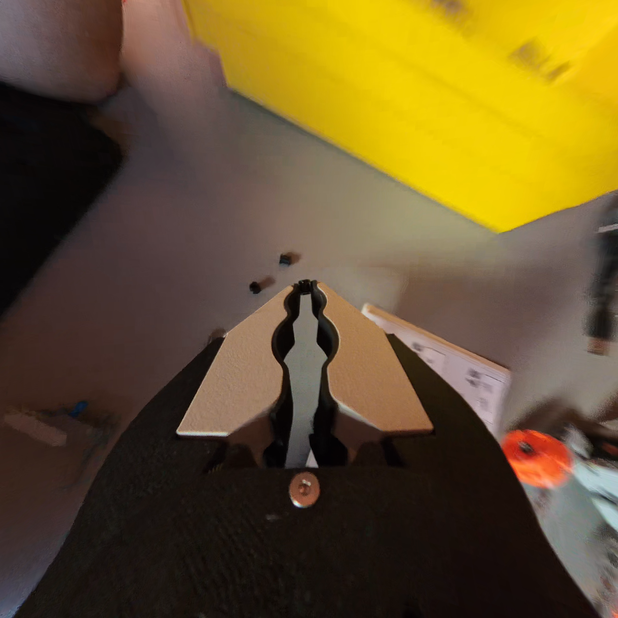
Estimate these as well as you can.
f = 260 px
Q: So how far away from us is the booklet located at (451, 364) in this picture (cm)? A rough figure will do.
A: 20 centimeters
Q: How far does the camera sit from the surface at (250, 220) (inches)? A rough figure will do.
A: 8 inches
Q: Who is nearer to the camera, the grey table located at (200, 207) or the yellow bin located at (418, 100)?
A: the yellow bin
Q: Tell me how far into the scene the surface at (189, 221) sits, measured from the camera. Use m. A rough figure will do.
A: 0.19 meters
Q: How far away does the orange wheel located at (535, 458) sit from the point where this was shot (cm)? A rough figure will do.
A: 17 centimeters
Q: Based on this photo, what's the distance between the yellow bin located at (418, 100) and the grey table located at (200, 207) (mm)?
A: 158 millimeters
